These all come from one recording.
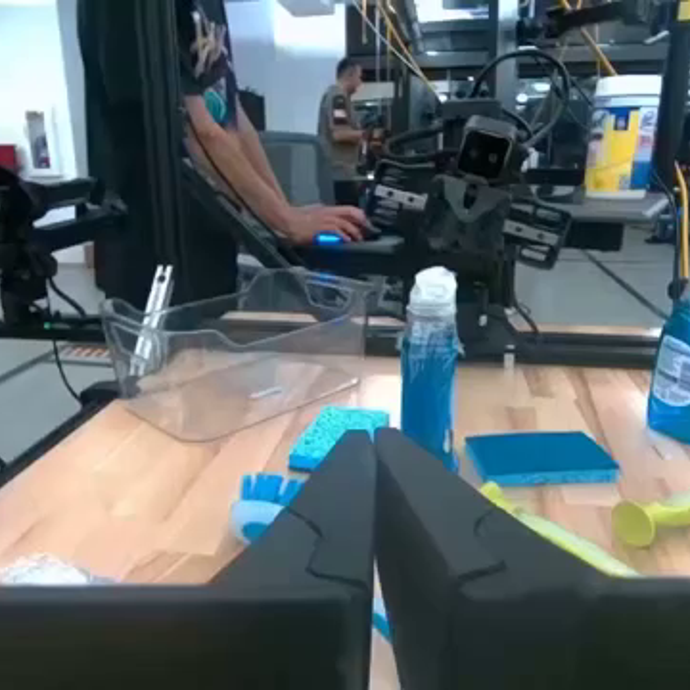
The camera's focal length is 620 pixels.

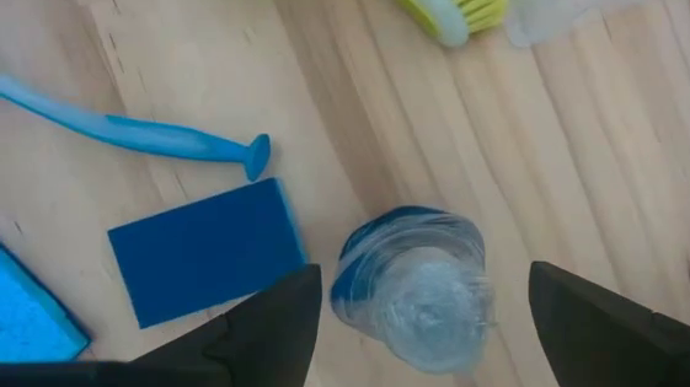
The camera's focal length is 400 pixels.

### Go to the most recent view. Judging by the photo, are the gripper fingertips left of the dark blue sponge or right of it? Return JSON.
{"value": "right"}

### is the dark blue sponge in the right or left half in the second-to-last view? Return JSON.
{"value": "right"}

